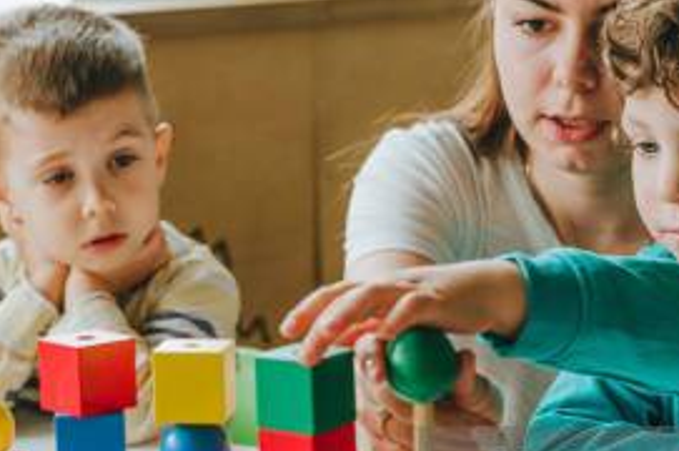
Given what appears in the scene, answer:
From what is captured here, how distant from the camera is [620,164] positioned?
68.5 inches

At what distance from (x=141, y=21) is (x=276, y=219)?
0.47 meters

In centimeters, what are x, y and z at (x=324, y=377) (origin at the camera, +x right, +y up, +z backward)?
(-1, -9, -107)

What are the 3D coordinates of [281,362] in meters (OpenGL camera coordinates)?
(-0.04, -0.08, -1.10)

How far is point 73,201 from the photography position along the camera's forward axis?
1.78m

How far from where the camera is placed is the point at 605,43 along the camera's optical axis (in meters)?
1.52

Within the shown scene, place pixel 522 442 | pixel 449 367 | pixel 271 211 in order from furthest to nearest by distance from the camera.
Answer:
1. pixel 271 211
2. pixel 522 442
3. pixel 449 367

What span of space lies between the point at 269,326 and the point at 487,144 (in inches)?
45.0

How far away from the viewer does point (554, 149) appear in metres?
1.68

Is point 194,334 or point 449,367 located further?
point 194,334

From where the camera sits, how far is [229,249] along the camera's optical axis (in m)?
2.82

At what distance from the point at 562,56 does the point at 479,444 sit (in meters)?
0.36

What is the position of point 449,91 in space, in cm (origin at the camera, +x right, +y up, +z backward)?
(20, 25, -332)

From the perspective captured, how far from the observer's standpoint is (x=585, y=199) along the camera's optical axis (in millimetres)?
1773

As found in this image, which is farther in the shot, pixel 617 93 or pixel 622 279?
pixel 617 93

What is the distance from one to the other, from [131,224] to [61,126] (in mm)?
120

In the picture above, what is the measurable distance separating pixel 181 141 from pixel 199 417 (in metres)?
1.63

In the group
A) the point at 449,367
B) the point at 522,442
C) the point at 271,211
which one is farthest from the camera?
the point at 271,211

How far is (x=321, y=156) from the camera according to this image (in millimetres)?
3009

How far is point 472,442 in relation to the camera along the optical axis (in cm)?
156

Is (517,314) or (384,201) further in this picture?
(384,201)

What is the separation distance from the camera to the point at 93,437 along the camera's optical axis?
1.17m

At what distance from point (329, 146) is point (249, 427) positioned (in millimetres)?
1304
